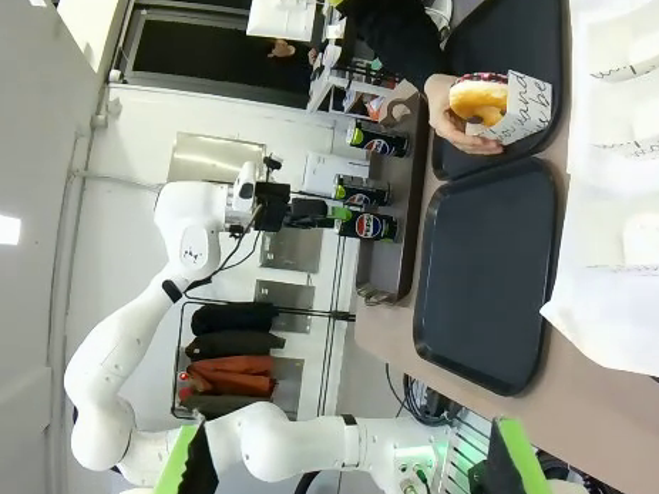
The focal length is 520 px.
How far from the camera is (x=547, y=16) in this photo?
0.533 metres

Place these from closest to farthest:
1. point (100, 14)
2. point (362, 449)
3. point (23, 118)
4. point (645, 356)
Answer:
point (645, 356) < point (362, 449) < point (23, 118) < point (100, 14)

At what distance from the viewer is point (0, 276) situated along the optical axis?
7.879ft

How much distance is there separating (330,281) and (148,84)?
7.517 feet

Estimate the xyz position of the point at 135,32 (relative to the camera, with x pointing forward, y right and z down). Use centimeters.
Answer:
(390.9, -162.8, -183.8)

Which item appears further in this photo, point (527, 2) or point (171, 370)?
point (171, 370)

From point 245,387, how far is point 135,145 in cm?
212.2

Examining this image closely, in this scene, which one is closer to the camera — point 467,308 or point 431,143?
point 467,308

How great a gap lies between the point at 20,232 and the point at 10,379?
864mm

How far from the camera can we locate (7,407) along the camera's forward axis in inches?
98.52

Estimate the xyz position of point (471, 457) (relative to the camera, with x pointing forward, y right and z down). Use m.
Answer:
(0.833, 0.252, 0.369)

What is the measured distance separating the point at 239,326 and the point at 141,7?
9.439ft

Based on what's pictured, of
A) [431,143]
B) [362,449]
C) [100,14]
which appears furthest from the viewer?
[100,14]

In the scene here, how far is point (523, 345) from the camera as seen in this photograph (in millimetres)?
522

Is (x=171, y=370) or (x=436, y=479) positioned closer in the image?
(x=436, y=479)

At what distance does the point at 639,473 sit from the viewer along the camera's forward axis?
1.051ft

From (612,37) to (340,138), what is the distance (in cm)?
393.3

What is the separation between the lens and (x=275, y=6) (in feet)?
8.480

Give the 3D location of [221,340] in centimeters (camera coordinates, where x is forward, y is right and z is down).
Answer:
(405.7, -87.7, 75.1)

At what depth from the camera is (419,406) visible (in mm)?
999

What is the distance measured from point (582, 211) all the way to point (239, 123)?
3834mm

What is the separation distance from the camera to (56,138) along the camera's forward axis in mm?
2900

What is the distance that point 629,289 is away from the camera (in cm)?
36.3
